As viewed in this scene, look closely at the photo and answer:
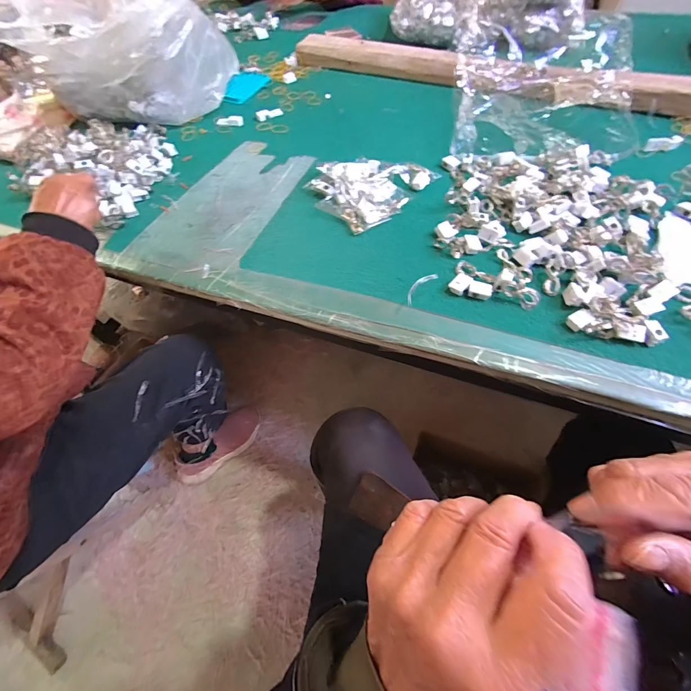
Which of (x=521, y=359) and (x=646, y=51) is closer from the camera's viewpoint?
(x=521, y=359)

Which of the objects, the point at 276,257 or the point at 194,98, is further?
the point at 194,98

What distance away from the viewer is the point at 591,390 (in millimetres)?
387

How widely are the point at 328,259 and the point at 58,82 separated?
729mm

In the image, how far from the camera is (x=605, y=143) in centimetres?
61.3

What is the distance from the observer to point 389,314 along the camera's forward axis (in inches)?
17.86

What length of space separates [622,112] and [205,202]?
766mm

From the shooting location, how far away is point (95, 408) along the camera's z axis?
0.545 metres

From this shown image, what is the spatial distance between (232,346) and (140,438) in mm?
545

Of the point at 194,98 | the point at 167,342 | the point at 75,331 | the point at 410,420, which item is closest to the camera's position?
the point at 75,331

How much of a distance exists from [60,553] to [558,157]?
1.208m

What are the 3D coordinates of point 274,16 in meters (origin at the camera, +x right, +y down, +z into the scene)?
(-0.217, -1.013, 1.035)

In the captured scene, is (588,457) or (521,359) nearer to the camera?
(521,359)

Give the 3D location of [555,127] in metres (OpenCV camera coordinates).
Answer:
(0.410, -0.426, 0.659)

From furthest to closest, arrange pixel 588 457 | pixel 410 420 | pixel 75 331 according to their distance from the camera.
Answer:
pixel 410 420
pixel 588 457
pixel 75 331

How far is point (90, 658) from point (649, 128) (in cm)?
160.3

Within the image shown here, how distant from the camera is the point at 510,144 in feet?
2.110

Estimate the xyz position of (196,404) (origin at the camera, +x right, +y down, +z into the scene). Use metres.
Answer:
(-0.269, 0.106, 0.607)

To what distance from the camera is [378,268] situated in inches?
19.77

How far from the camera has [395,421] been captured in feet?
3.311

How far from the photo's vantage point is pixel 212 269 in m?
0.519

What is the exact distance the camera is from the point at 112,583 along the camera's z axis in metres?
0.798

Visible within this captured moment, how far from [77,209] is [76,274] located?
10.5 cm
